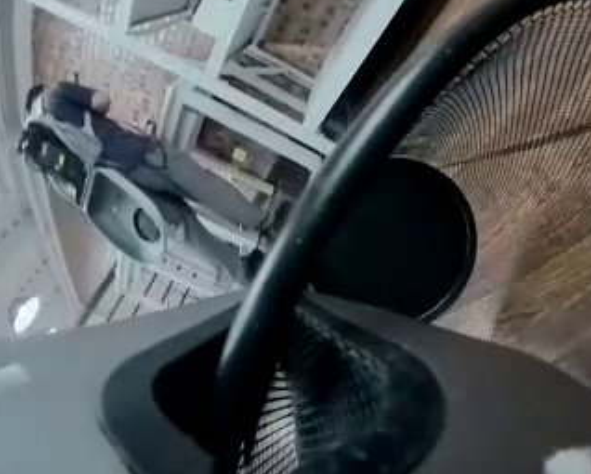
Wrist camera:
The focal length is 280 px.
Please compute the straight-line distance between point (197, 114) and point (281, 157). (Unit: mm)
742 millimetres

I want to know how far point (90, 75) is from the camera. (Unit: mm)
1509 millimetres

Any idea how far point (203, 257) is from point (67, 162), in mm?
735 millimetres

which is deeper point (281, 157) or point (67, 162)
Point (281, 157)

